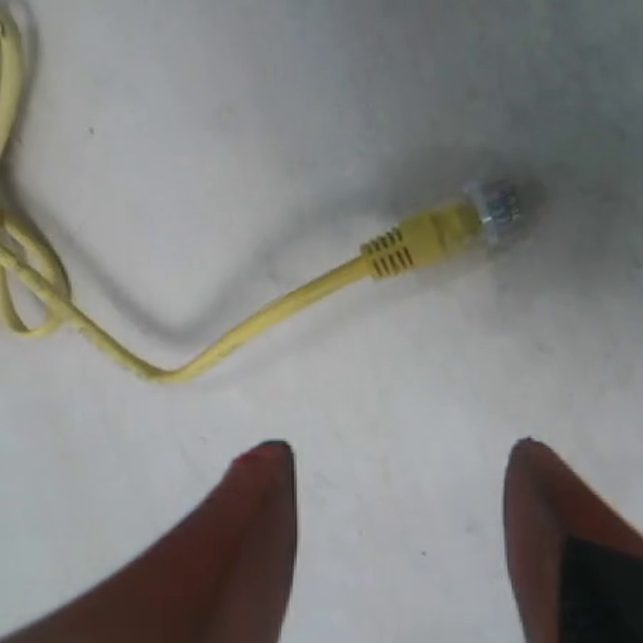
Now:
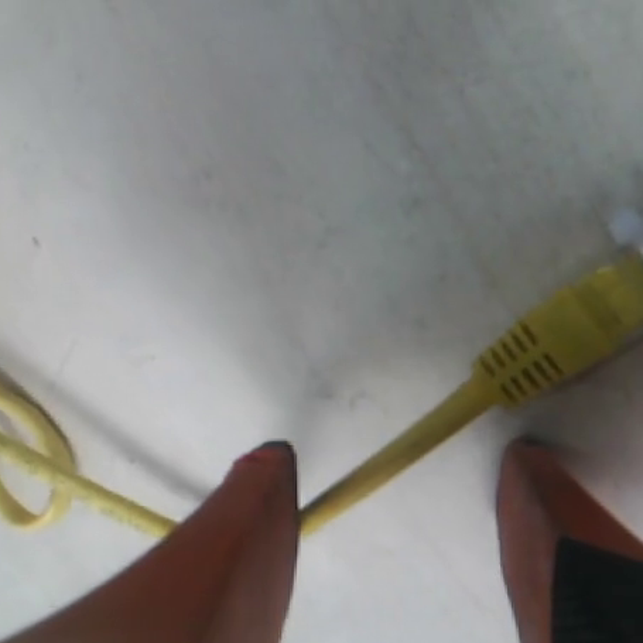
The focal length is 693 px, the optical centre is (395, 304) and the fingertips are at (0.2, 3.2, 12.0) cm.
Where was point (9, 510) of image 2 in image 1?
[11, 319]
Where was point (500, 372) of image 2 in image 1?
[376, 254]
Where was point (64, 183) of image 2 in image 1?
[124, 92]
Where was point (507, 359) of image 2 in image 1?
[382, 247]
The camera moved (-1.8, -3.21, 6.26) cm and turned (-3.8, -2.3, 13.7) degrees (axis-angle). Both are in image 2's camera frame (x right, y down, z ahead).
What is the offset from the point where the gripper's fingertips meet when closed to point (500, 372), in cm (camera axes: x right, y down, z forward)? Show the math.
Match in image 1: (376, 254)
Lens distortion: small
Corrected for the turn = (376, 254) rotated by (3.8, 2.3, -13.7) degrees = (387, 211)
Parallax in y = 211 − 372 = -161 px
Pixels from centre = 211 − 304 = -93 px
Depth = (focal length × move down − pixels from centre × move ahead) / parallax = (693 × (-3.21) − (-93) × 6.26) / (-161) = (-2224.53 − (-582.18)) / (-161) = -1642.35 / (-161) = 10.2 cm
Right of the camera = (x − centre x) × depth / focal length = (500 − 395) × 10.2 / 693 = 1.5 cm
Down from the camera = (y − centre y) × depth / focal length = (372 − 304) × 10.2 / 693 = 1.0 cm
Offset = (right, down, depth) − fingertips = (1.5, 1.0, 10.2) − (0.2, 3.2, 12.0) = (1.3, -2.2, -1.8) cm
Is that point where the fingertips would close? no
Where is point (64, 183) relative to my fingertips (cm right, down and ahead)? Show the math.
Match in image 1: (124, 92)
Lens distortion: small
Corrected for the turn = (124, 92) rotated by (3.8, 2.3, -13.7) degrees = (103, 113)
Parallax in y = 113 − 183 = -70 px
Pixels from centre = 113 − 304 = -191 px
Depth = (focal length × move down − pixels from centre × move ahead) / parallax = (693 × (-3.21) − (-191) × 6.26) / (-70) = (-2224.53 − (-1195.66)) / (-70) = -1028.87 / (-70) = 14.7 cm
Right of the camera = (x − centre x) × depth / focal length = (64 − 395) × 14.7 / 693 = -7.0 cm
Down from the camera = (y − centre y) × depth / focal length = (183 − 304) × 14.7 / 693 = -2.6 cm
Offset = (right, down, depth) − fingertips = (-7.0, -2.6, 14.7) − (0.2, 3.2, 12.0) = (-7.2, -5.8, 2.7) cm
Is that point where the fingertips would close? no
